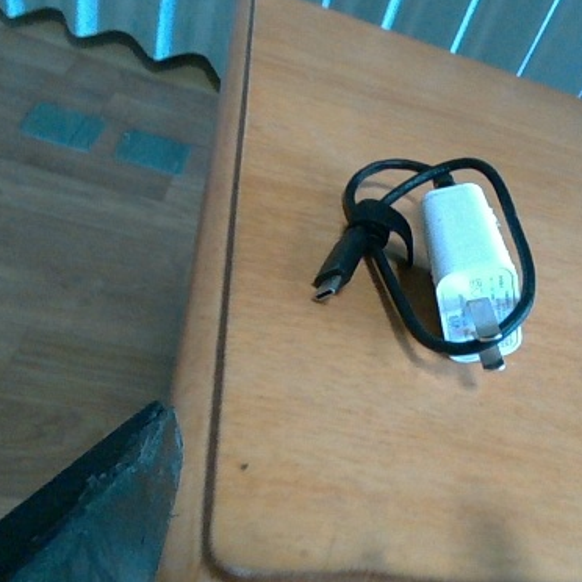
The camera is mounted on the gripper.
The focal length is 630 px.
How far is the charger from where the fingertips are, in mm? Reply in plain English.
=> The gap from the gripper tips to the charger is around 90 mm.
